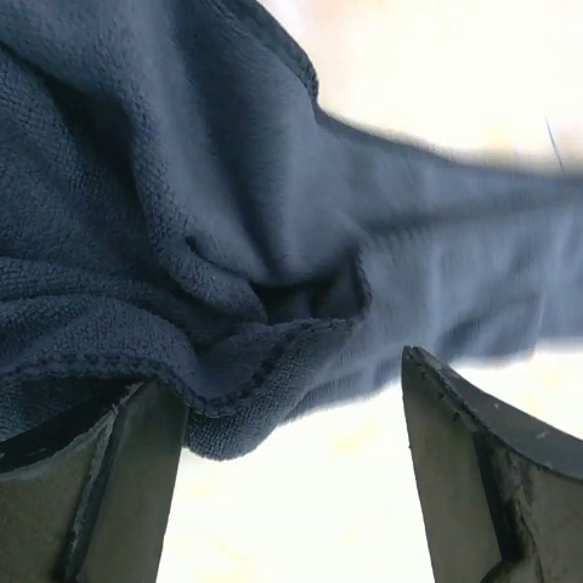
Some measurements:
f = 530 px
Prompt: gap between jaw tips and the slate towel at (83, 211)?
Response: approximately 68mm

